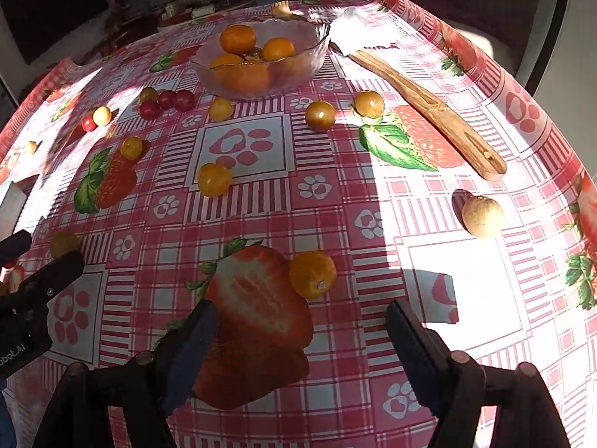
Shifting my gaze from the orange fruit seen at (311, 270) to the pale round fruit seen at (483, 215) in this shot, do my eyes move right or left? Right
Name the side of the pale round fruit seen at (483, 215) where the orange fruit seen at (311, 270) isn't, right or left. Right
